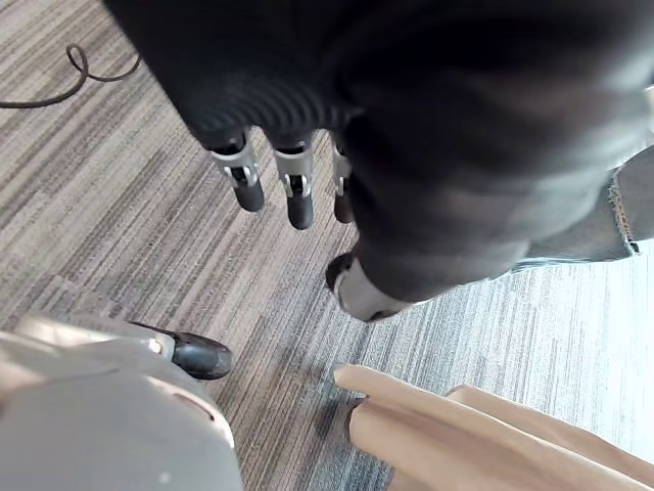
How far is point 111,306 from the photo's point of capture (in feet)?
1.636

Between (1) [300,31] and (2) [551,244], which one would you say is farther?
(2) [551,244]

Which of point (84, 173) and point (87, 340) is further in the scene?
point (84, 173)

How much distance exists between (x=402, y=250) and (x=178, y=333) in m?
0.523

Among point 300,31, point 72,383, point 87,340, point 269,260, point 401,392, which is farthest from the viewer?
point 269,260

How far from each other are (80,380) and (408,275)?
0.504 ft

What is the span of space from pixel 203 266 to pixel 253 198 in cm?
43.4

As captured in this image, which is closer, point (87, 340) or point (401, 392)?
point (87, 340)

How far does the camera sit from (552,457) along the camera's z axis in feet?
1.005

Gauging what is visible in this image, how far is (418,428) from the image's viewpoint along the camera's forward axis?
43.1cm

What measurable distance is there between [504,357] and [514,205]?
3.082 ft

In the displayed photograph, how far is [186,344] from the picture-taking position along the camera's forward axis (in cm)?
49.3

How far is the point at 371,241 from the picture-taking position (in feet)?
0.289

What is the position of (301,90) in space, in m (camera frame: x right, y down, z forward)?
(-0.007, -0.033, 0.062)

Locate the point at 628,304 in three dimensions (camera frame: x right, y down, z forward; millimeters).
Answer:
(1150, 185, 1199)

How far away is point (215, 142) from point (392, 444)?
48.0 cm

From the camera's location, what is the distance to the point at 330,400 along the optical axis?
0.611m

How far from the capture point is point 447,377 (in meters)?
0.745

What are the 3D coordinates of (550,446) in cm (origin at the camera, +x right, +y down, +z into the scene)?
(22.1, 19.5, 31.6)

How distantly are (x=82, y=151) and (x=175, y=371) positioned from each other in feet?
1.739

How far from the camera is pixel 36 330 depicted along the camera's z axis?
222 mm

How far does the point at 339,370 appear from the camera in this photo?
61.6cm

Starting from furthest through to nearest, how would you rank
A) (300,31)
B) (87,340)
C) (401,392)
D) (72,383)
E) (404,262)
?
(401,392) > (87,340) > (72,383) > (404,262) > (300,31)
